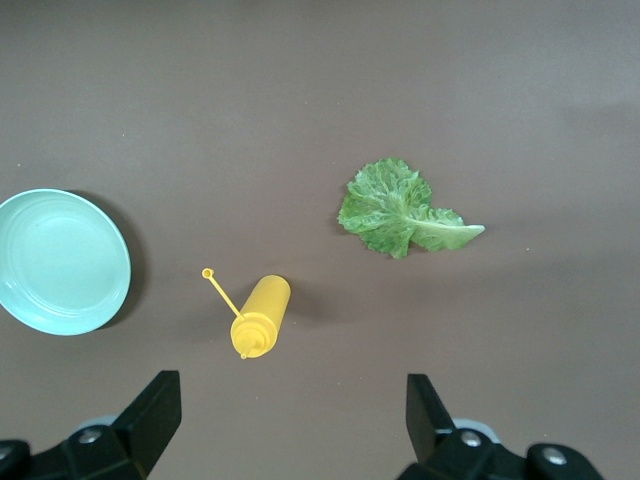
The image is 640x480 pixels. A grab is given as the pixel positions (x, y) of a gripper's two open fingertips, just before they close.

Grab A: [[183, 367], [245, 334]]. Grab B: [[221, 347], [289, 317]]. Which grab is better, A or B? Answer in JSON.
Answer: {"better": "B", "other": "finger_hits_object"}

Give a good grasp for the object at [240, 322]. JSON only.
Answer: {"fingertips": [[214, 345], [287, 310]]}

